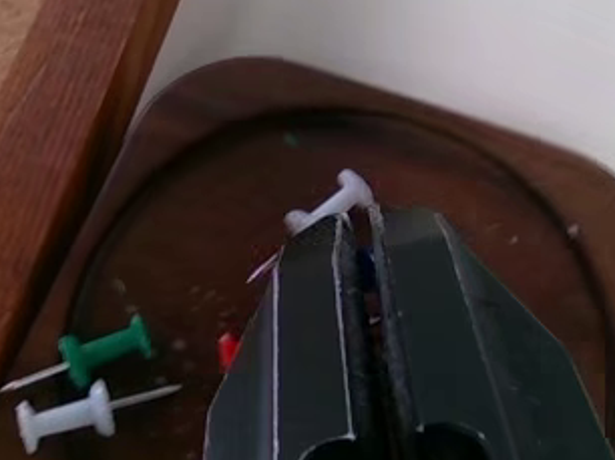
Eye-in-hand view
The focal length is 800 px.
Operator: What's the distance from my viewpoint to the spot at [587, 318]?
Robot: I'd say 128 mm.
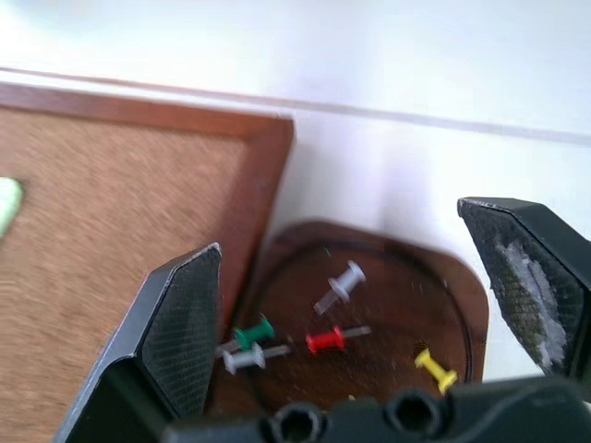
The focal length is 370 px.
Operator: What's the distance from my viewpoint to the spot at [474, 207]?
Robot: I'd say 92 mm.
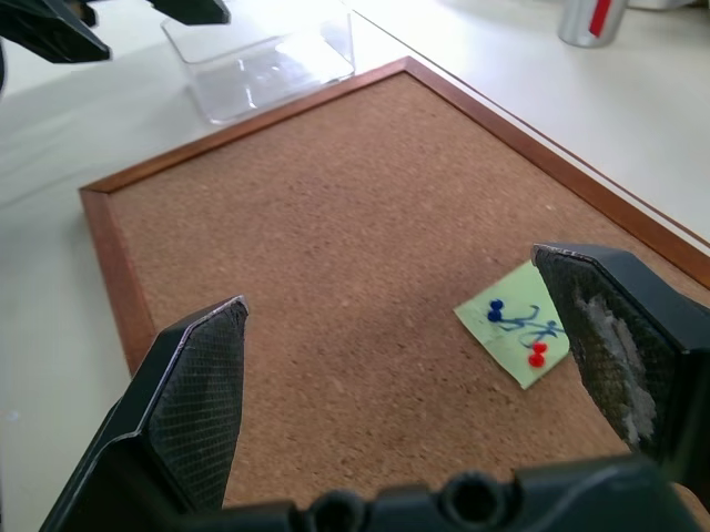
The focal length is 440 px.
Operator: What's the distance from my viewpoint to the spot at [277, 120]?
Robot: I'd say 350 mm.
